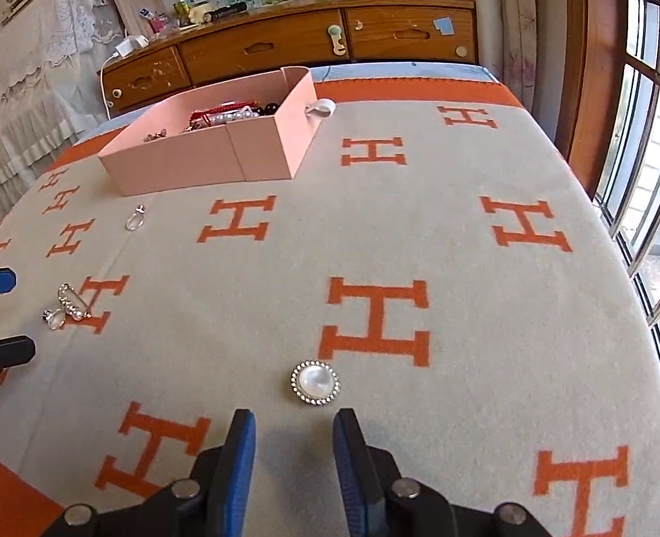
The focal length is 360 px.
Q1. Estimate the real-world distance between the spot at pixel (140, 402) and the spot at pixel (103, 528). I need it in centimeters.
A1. 9.6

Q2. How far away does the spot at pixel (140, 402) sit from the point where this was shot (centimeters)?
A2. 14.1

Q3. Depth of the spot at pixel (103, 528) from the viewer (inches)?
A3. 2.1

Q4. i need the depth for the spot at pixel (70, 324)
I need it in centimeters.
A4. 18.5

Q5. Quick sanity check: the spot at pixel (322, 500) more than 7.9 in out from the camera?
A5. No.

